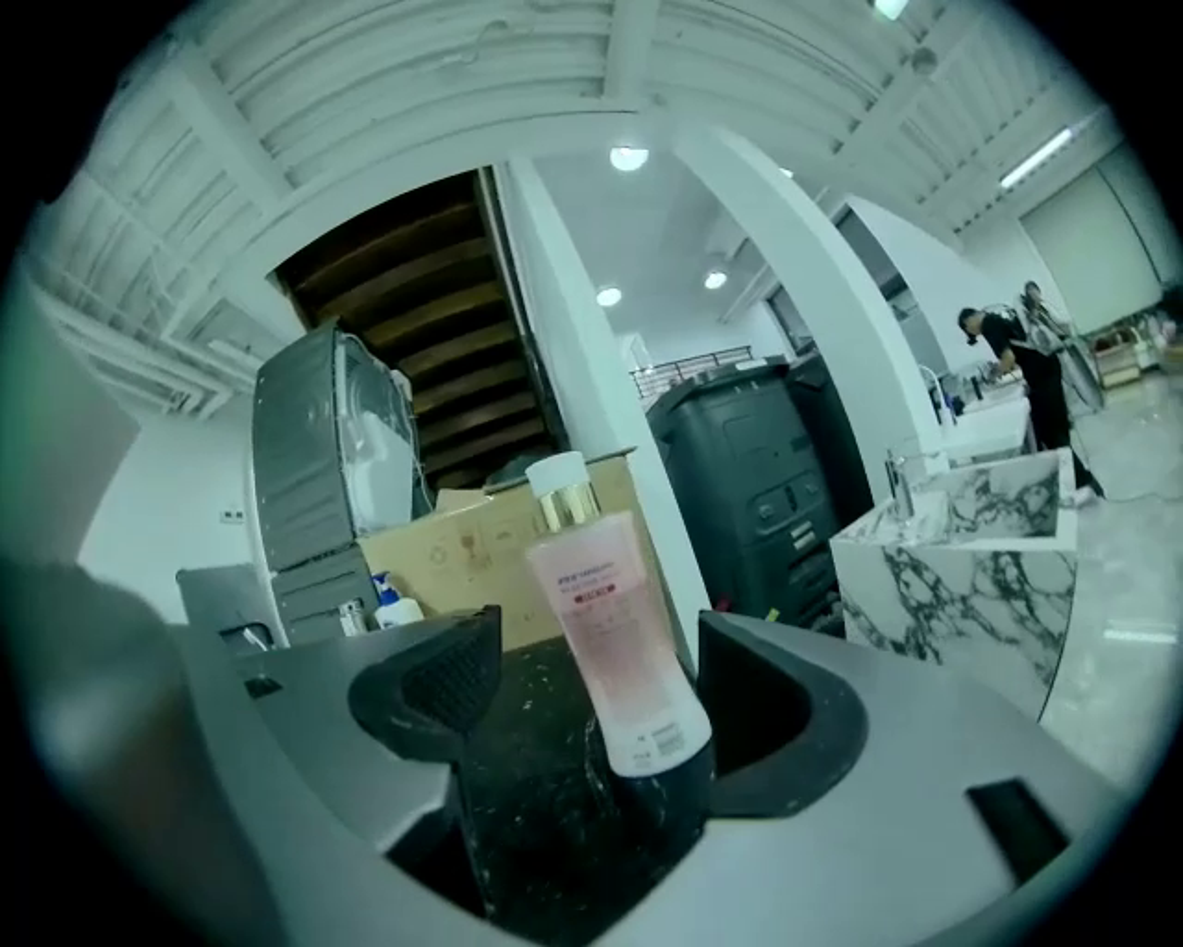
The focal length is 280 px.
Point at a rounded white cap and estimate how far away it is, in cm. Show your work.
Pixel: (561, 472)
Edge pixels: (529, 482), (585, 464)
Size in pixels = √((585 - 529)² + (482 - 464)²) = 59 px
True size ≈ 3.6 cm
Distance = focal length × true size / size in pixels = 280 × 3.6 / 59 = 17.1 cm
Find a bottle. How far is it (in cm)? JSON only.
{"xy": [588, 566], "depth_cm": 15.1}
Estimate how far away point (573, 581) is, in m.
0.150
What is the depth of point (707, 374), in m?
0.831
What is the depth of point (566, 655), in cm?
36.7
